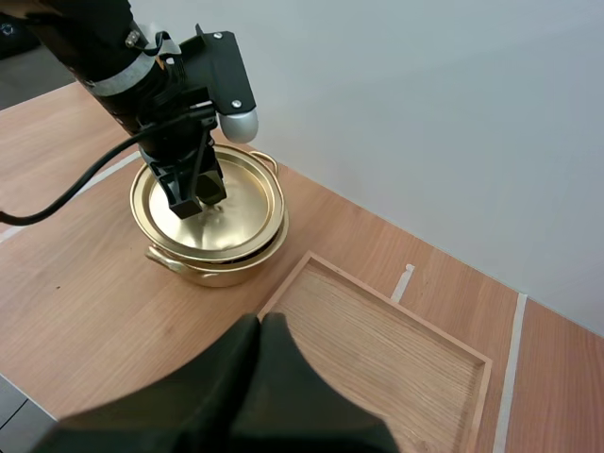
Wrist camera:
Given the spot at [343, 229] and the wooden tray at pixel [377, 341], return the one closer to the camera. Answer: the wooden tray at pixel [377, 341]
How far is the worktop at pixel [86, 284] from where the picture was taken in meters? Answer: 0.419 metres
Tell me the distance from the viewpoint to the spot at [277, 155]. (in meters) Answer: 0.615 metres
Between the spot at [221, 74] and the spot at [218, 365], which is nearer the lens? Answer: the spot at [218, 365]
